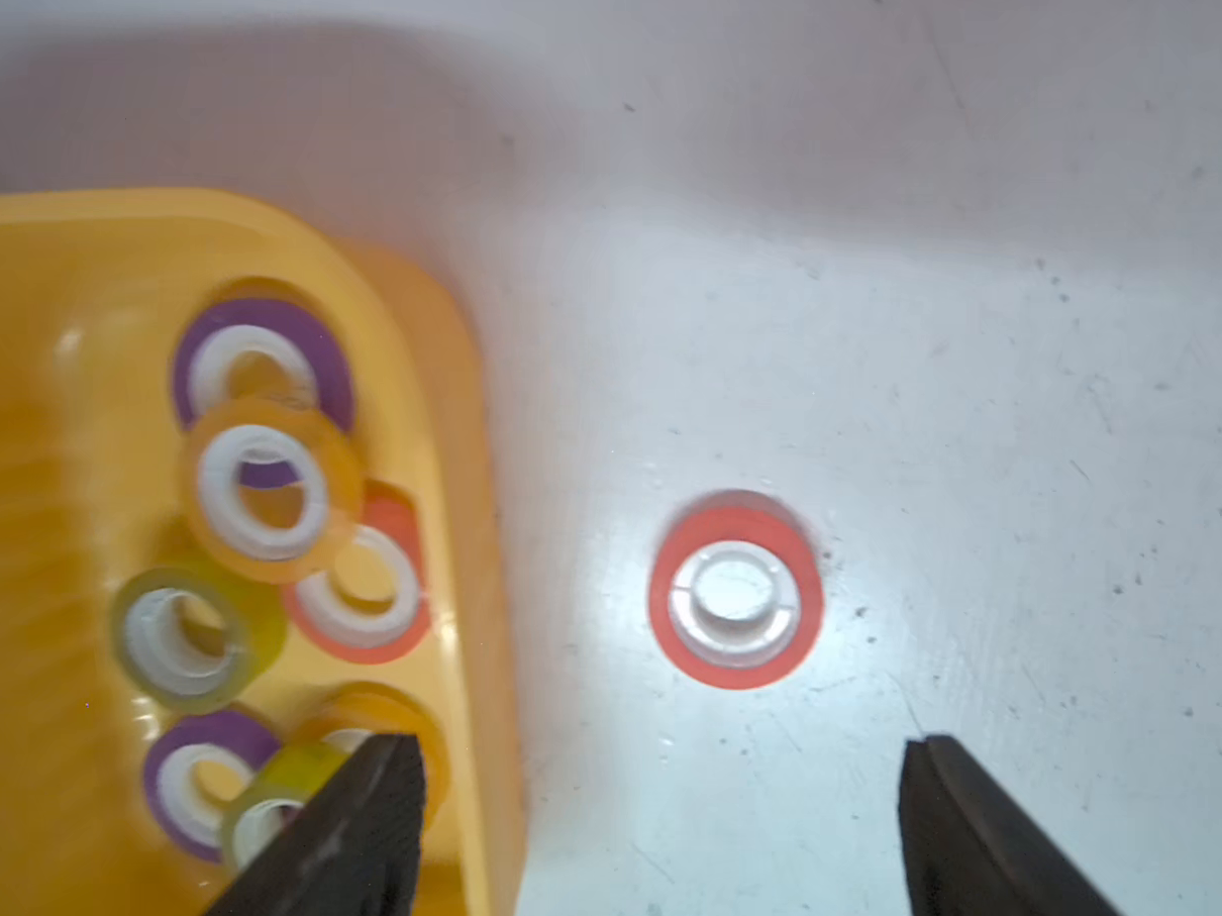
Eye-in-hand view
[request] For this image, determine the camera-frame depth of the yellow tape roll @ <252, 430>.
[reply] I'd estimate 8.0 inches.
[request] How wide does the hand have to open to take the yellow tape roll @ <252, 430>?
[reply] 2.2 inches, roughly.
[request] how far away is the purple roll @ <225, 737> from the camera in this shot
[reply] Depth: 9.4 inches.
